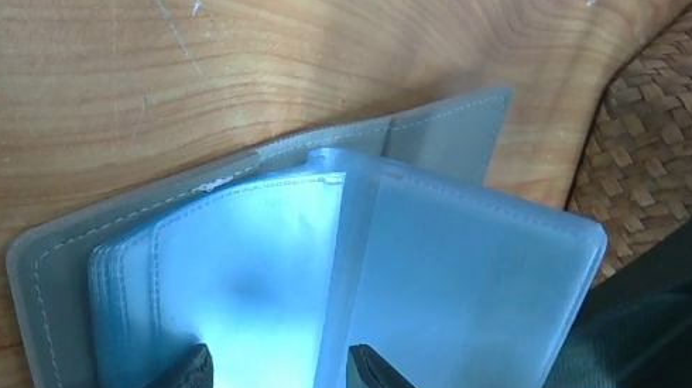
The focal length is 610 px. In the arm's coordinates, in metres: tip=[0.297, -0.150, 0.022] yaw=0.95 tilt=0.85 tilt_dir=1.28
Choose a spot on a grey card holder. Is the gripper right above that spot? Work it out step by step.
Grey card holder: pixel (439, 137)
Where the gripper would land: (243, 328)
Error right in the image ≈ 0.081 m
Error up in the image ≈ 0.027 m
Image right, in the arm's axes = (cos(yaw), sin(yaw)) = (cos(0.95), sin(0.95)) = (0.582, 0.813)
Image up, in the arm's axes = (-sin(yaw), cos(yaw)) = (-0.813, 0.582)
Move = error right × image right + error up × image up = 0.081 × (0.582, 0.813) + 0.027 × (-0.813, 0.582) = (0.025, 0.082) m
Goal = tip + move = (0.297, -0.150) + (0.025, 0.082) = (0.322, -0.068) m
Length of the move = √(0.025² + 0.082²) = 0.086 m
Lined up (within 0.02 m)? 0.086 ≥ 0.02, so no
